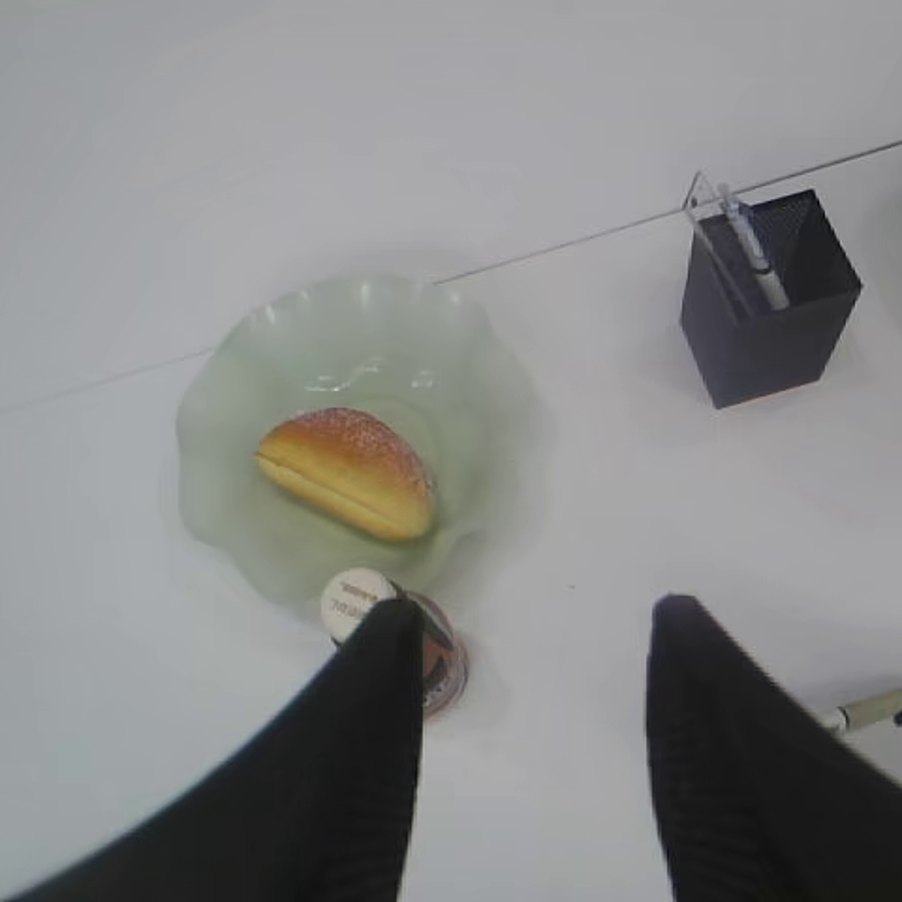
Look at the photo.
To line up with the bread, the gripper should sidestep left.
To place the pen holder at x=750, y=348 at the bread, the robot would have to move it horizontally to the left in the image.
